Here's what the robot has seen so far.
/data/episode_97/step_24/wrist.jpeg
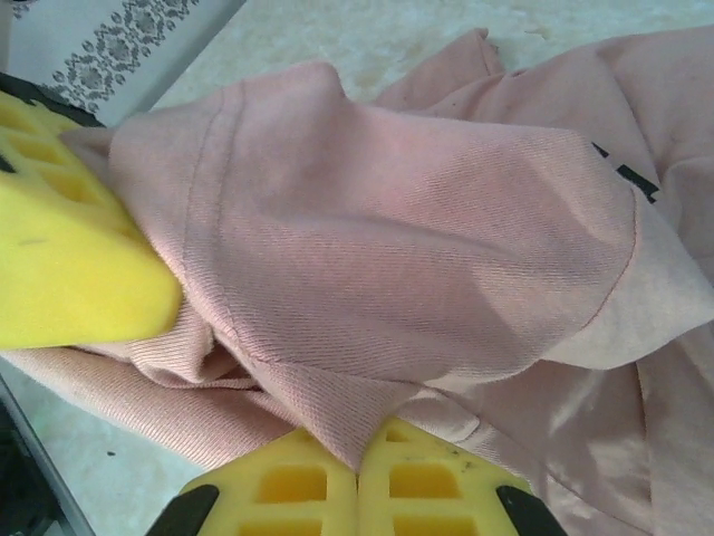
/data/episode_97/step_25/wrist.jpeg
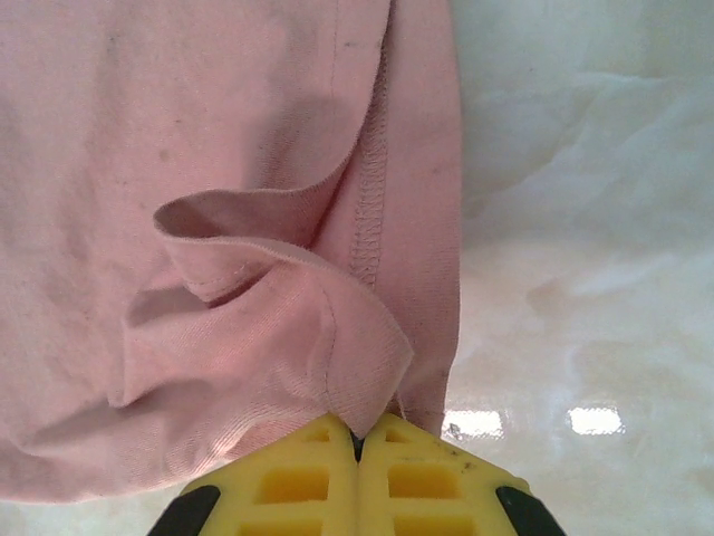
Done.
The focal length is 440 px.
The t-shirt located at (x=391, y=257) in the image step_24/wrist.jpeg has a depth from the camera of 0.093 m.
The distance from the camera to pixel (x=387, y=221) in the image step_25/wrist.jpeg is 0.124 m.
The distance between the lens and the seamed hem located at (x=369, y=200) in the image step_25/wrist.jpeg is 0.127 m.
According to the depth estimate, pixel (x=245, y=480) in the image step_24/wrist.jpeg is 0.066 m from the camera.
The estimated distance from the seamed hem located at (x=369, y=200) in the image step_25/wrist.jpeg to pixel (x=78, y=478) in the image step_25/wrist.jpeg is 0.186 m.
